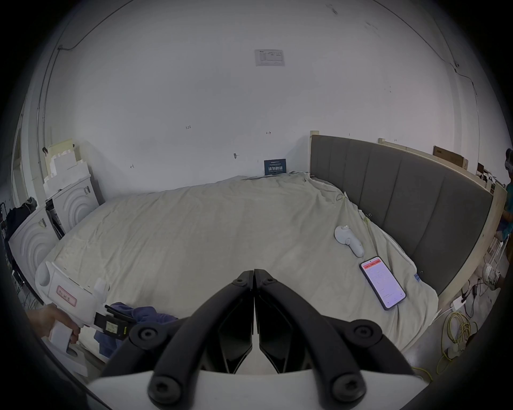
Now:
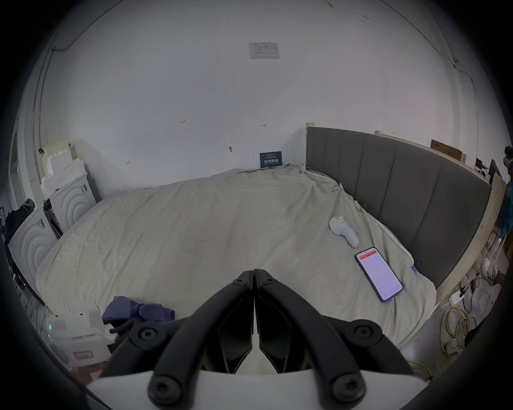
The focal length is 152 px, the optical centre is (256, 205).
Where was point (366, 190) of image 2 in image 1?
[371, 200]
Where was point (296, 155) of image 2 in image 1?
[300, 162]
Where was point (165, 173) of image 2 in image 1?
[169, 178]
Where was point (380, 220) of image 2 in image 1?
[384, 229]
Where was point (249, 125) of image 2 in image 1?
[254, 132]
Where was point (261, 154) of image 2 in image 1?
[266, 162]
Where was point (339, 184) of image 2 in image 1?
[343, 193]
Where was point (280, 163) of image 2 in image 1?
[284, 171]
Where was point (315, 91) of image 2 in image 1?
[319, 98]
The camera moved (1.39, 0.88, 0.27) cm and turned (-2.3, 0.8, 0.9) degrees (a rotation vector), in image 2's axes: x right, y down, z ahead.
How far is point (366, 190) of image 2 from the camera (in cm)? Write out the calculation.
Same point in image 1: (371, 200)
Lens distortion: too large to triangulate
Depth by eye ≈ 47.6 cm
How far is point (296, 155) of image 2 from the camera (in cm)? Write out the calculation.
Same point in image 1: (300, 162)
Lens distortion: small
Corrected for the turn = (300, 162) rotated by (2.3, -0.8, -0.9) degrees = (298, 155)
Parallax in x = 298 - 296 = 2 px, too small to triangulate
Depth by eye ≈ 117.9 cm
